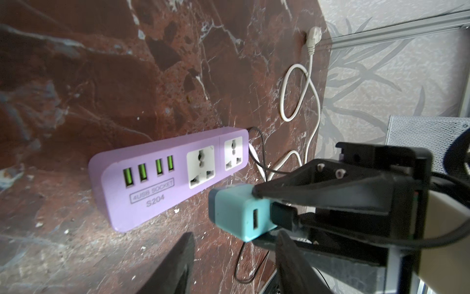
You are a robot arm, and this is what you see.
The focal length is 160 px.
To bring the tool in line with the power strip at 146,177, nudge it left.
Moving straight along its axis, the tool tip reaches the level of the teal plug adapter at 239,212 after 1.7 cm.
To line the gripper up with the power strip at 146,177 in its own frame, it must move 1.3 cm up.
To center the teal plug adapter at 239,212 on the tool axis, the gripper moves 0.3 cm right and 0.2 cm up.
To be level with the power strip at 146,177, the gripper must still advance 3.9 cm.
